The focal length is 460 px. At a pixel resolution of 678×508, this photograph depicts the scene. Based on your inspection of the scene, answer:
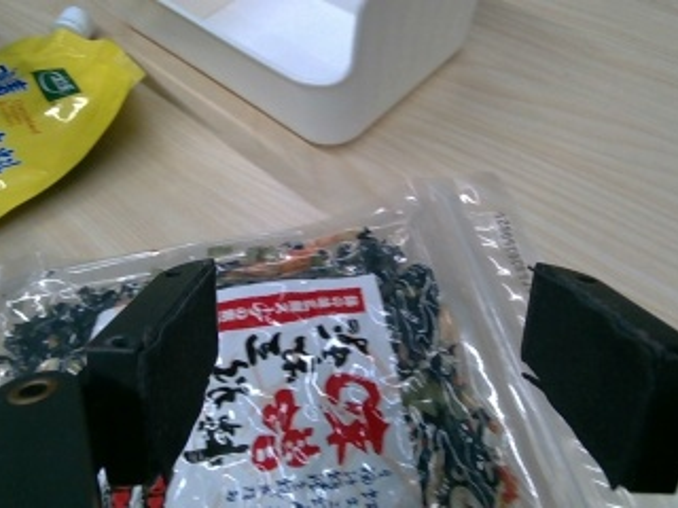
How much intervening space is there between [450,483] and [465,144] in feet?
0.548

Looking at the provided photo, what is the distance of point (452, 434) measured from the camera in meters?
0.162

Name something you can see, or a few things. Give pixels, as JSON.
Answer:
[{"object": "clear seaweed snack bag", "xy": [301, 371]}]

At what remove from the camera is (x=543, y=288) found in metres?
0.093

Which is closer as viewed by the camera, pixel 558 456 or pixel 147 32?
pixel 558 456

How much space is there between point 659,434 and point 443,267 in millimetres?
137

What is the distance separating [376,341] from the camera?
177 mm

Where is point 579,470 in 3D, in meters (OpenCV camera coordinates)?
(0.085, 0.077, 0.165)

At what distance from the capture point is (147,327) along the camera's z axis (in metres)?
0.069

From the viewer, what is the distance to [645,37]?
11.34 inches

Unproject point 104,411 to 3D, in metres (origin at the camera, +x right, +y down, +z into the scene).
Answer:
(-0.034, 0.023, 0.065)

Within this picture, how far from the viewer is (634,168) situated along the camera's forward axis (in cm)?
23.5

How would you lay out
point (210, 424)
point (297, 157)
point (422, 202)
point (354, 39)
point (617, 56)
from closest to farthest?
point (210, 424)
point (354, 39)
point (422, 202)
point (297, 157)
point (617, 56)

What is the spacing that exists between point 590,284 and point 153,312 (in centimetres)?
7.8

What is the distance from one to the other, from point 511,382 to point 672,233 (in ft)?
0.363

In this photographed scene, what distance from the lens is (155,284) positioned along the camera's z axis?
0.277 feet

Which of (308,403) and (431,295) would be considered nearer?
(308,403)

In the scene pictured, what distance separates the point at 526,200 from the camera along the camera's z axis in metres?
0.227
